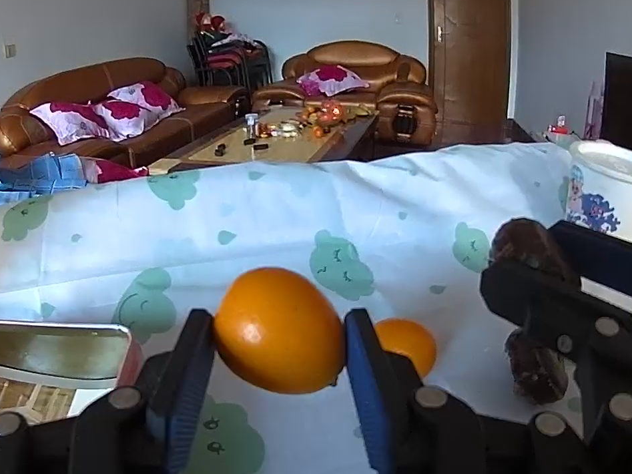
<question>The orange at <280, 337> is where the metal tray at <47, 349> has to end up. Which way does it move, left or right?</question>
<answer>Right.</answer>
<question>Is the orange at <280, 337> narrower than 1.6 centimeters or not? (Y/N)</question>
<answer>N.</answer>
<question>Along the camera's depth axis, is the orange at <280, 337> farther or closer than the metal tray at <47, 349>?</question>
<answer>Closer.</answer>
